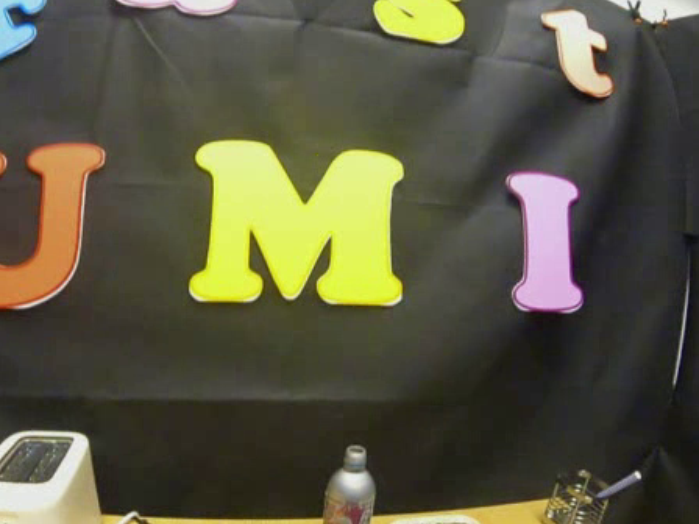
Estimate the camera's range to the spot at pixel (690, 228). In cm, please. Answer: 92.3 centimeters or so.
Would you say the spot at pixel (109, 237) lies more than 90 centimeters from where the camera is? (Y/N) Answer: N
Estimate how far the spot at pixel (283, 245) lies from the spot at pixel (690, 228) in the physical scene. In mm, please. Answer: It comes to 873 millimeters.
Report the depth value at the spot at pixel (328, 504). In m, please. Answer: It's roughly 0.527 meters from the lens.
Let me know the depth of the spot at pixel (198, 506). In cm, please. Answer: Estimated at 64.5 centimeters.
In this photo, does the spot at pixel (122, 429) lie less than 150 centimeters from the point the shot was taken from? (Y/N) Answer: Y
